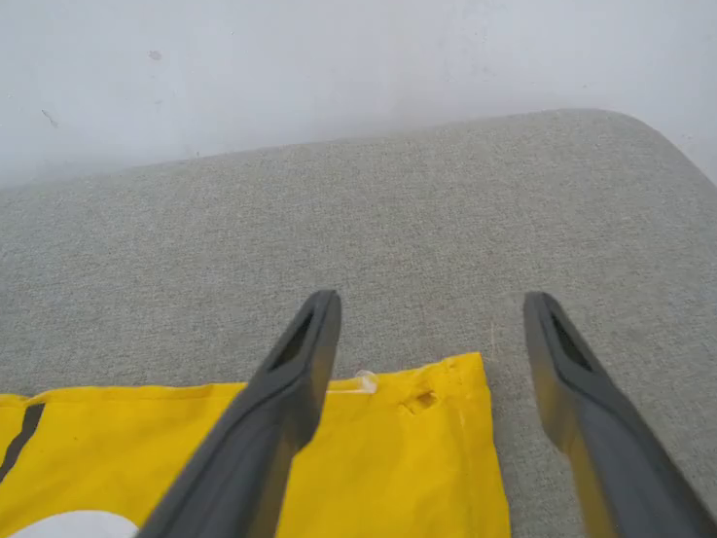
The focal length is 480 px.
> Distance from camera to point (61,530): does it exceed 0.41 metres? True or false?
false
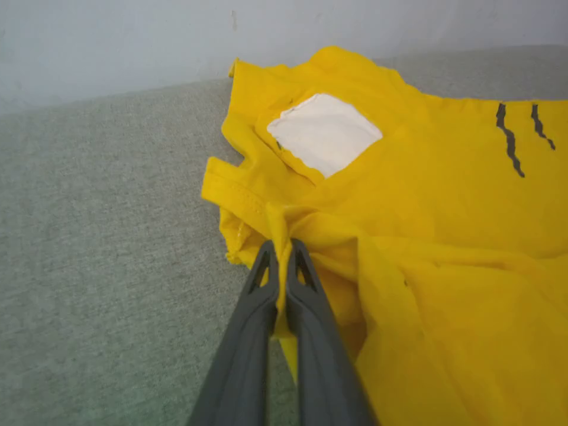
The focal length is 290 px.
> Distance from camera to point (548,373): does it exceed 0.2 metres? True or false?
false
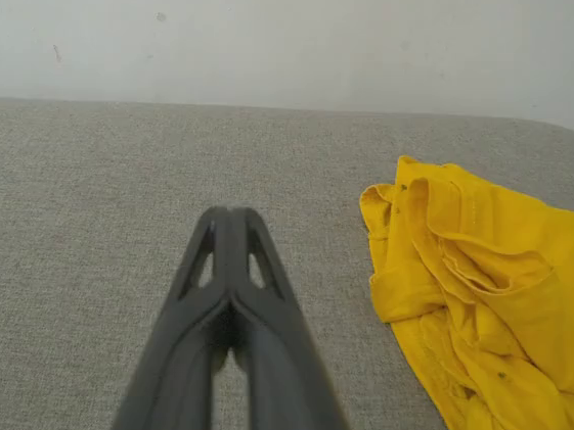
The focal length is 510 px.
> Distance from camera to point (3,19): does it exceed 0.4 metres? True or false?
true
